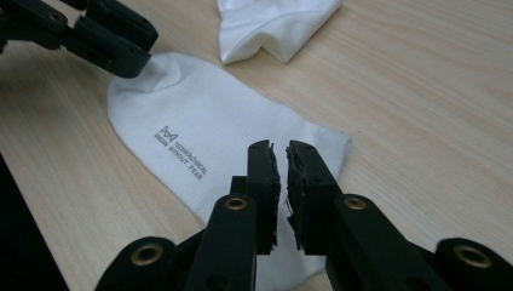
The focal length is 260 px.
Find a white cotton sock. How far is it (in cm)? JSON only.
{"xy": [189, 117], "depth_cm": 16.8}
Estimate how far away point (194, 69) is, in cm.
19.0
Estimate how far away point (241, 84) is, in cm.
18.0
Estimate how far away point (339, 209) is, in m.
0.064
